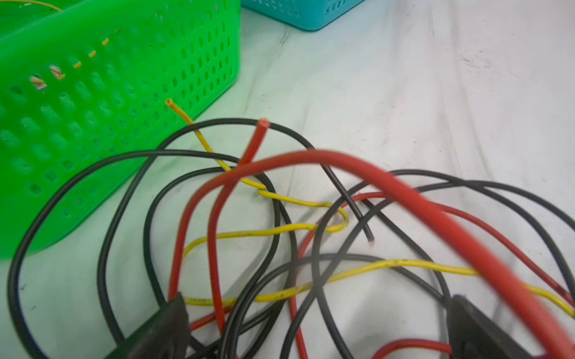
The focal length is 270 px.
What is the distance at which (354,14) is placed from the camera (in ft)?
0.965

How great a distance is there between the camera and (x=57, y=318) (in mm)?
139

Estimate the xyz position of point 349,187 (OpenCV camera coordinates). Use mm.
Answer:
(39, 4, 163)

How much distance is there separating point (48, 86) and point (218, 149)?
0.091 m

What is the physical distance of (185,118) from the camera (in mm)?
177

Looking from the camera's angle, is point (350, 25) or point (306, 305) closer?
point (306, 305)

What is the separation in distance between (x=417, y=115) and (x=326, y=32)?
14.0 centimetres

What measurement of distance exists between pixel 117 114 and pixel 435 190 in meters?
0.180

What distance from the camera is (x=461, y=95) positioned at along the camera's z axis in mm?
204

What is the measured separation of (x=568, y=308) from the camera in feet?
0.372

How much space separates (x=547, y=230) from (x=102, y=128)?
24.0cm

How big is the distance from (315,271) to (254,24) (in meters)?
0.261

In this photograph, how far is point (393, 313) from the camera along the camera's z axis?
0.124 metres

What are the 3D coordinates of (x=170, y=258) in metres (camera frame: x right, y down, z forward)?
(-0.059, 0.037, 0.150)

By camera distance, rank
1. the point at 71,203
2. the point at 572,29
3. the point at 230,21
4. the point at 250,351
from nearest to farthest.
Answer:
the point at 250,351
the point at 71,203
the point at 230,21
the point at 572,29

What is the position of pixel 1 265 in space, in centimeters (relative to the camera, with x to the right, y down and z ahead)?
(-14.2, 3.9, 15.6)

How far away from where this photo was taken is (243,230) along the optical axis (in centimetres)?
15.5

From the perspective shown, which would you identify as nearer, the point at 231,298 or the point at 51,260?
the point at 231,298

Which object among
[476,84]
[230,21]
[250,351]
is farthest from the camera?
[476,84]

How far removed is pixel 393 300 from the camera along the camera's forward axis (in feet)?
0.415

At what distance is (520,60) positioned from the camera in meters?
0.226

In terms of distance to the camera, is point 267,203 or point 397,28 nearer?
point 267,203

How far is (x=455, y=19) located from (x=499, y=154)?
0.641 ft
